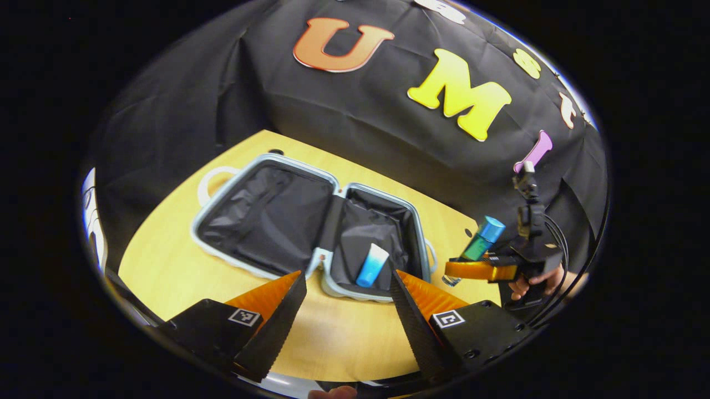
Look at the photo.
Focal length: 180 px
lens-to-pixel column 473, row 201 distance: 68 centimeters
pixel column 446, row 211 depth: 67 centimeters
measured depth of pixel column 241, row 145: 46 centimeters
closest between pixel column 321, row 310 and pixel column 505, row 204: pixel column 321, row 310
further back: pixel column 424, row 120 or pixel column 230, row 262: pixel column 424, row 120
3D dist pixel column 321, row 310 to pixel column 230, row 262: 17 centimeters
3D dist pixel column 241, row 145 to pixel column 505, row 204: 117 centimeters
